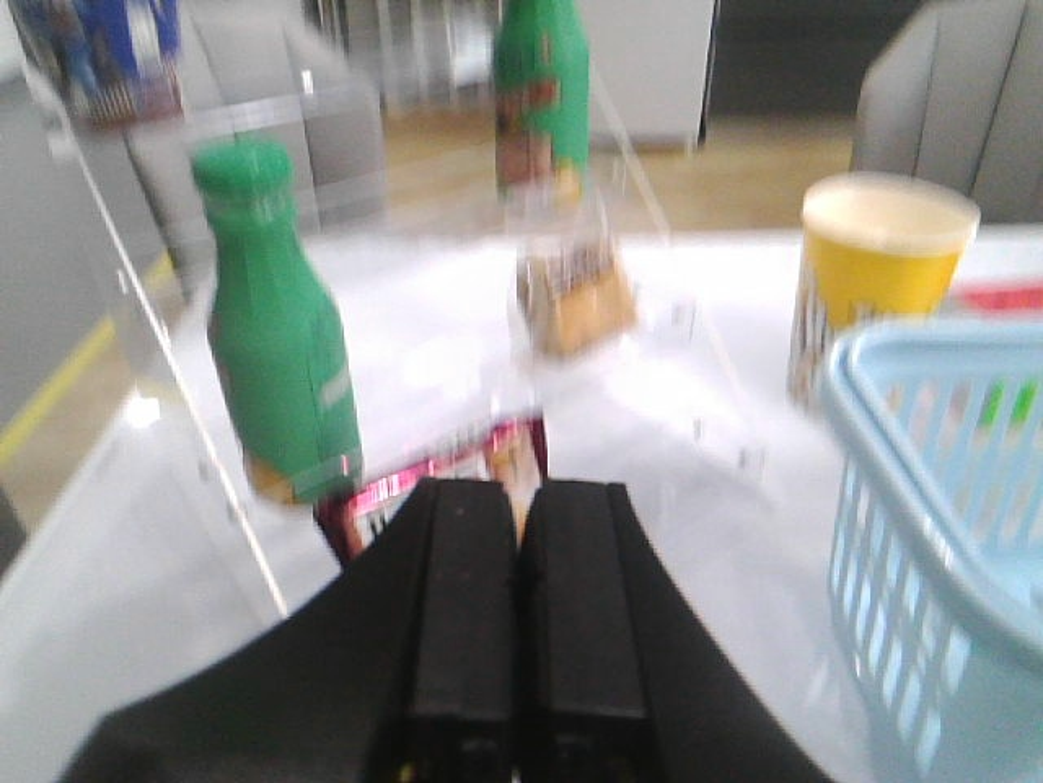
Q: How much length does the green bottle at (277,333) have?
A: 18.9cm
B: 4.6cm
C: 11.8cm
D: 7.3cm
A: A: 18.9cm
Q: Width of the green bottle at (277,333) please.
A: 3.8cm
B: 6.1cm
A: B: 6.1cm
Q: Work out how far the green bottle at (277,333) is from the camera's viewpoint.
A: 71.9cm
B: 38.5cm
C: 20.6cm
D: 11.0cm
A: B: 38.5cm
